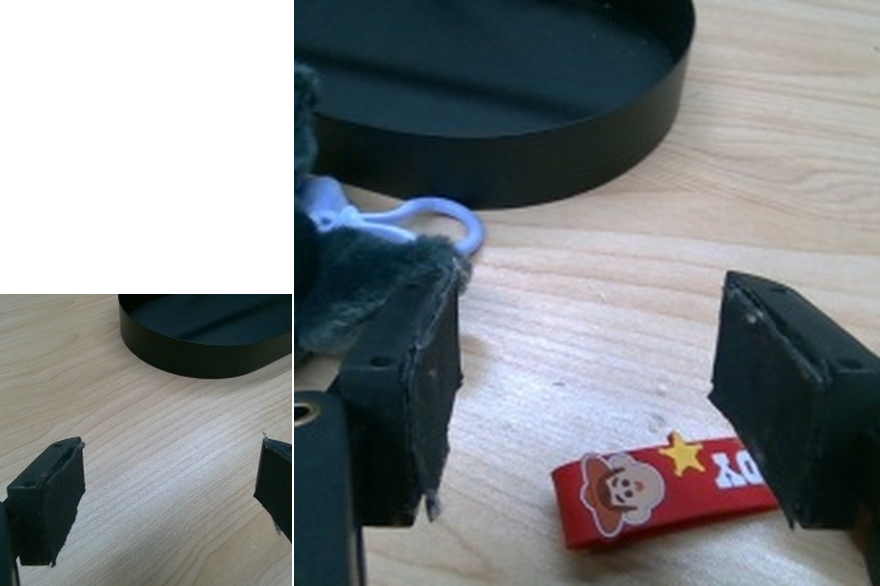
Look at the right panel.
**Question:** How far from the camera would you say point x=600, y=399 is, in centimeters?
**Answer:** 14.7 cm

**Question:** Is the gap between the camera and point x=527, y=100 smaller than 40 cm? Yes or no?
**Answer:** yes

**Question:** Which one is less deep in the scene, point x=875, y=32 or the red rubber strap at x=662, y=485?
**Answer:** the red rubber strap at x=662, y=485

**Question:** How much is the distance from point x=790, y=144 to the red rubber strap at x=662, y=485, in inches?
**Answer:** 5.8 in

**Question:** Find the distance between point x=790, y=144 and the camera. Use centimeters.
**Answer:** 21.5 cm

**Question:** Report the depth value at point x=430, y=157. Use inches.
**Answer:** 6.8 in

